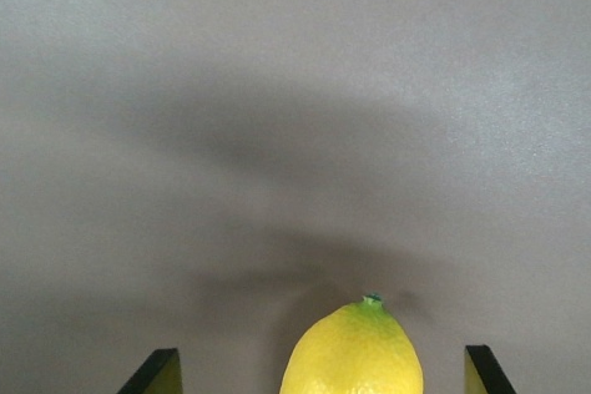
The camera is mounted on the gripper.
* **wrist image vertical delta from the tool axis to the lemon:** Down: 17 millimetres.
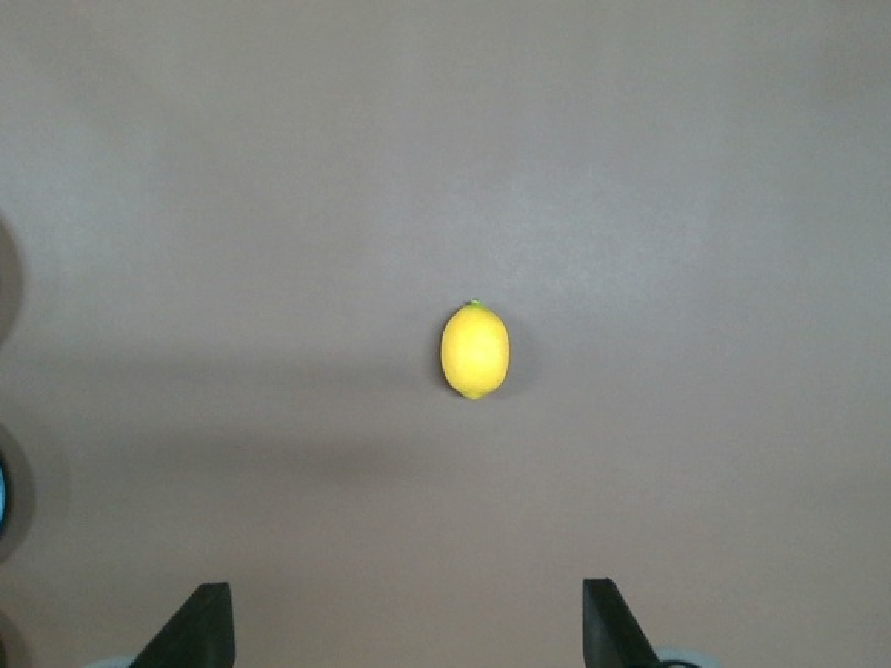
* **wrist image vertical delta from the tool axis to the lemon:** Up: 45 millimetres.
